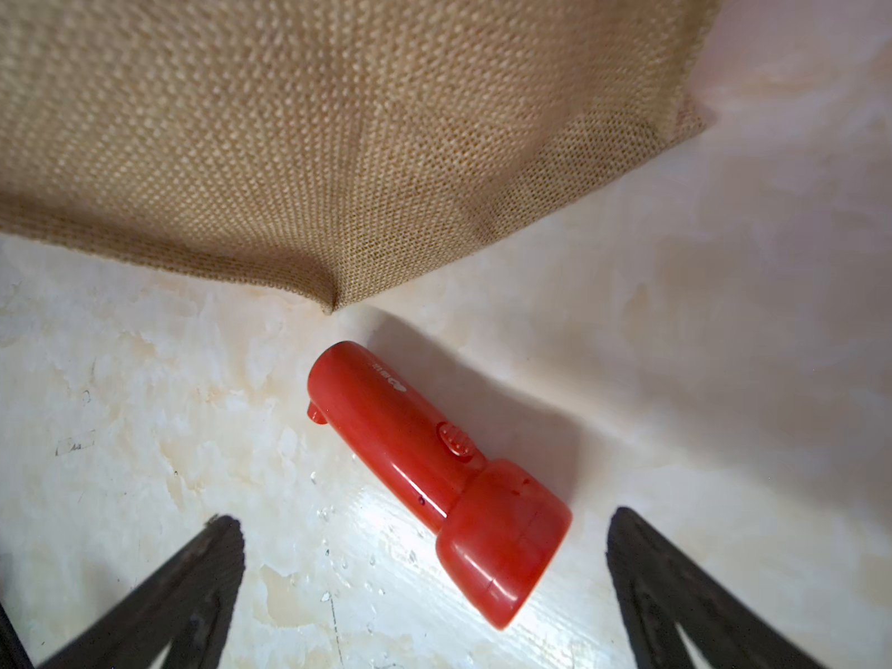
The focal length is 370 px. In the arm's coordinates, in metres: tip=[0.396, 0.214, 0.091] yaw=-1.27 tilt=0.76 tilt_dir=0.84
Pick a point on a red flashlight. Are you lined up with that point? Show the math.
Red flashlight: pixel (499, 521)
Going straight down, the gripper lands at: (476, 497)
Gap right in the picture ≈ 0.009 m
Gap up in the picture ≈ -0.006 m
Picture right, in the arm's axes = (cos(yaw), sin(yaw)) = (cos(-1.27), sin(-1.27)) = (0.296, -0.955)
Picture up, in the arm's axes = (-sin(yaw), cos(yaw)) = (0.955, 0.296)
Move = gap right × picture right + gap up × picture up = 0.009 × (0.296, -0.955) + (-0.006) × (0.955, 0.296) = (-0.003, -0.010) m
New position = tip + move = (0.396, 0.214) + (-0.003, -0.010) = (0.393, 0.204) m
Distance to move = √((-0.003)² + (-0.010)²) = 0.010 m
Lined up (within 0.02 m)? 0.010 < 0.02, so yes
